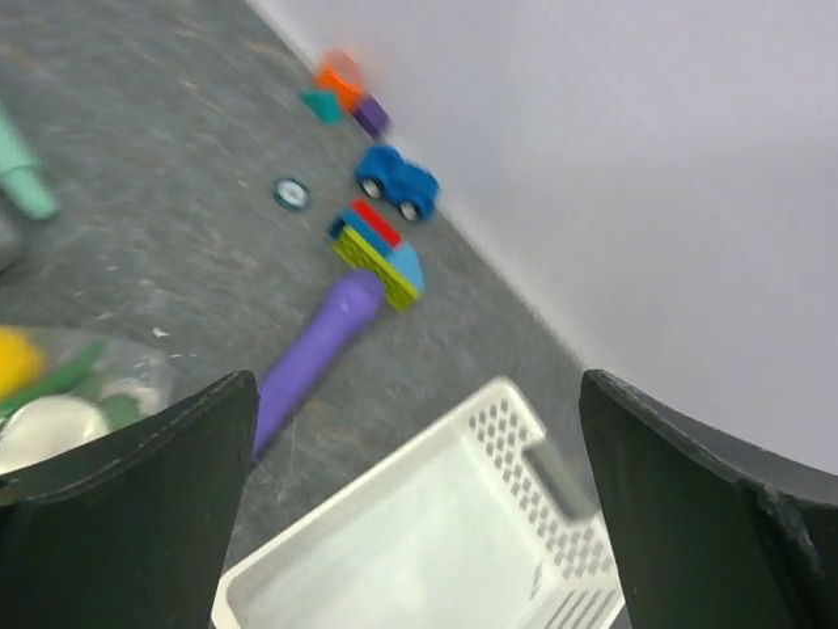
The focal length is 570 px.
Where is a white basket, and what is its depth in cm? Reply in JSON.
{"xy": [440, 547], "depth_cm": 48.3}
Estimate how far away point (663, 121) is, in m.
0.524
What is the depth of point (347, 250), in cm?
56.4
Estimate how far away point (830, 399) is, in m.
0.575
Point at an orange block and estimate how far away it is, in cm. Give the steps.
Pixel: (339, 75)
Edge pixels: (322, 61), (363, 97)
Size in the image = sqrt((363 - 322)**2 + (97 - 61)**2) = 55 px
True size ~ 6.1 cm
Depth = focal length * true size / size in the image = 570 * 6.1 / 55 = 63.2 cm
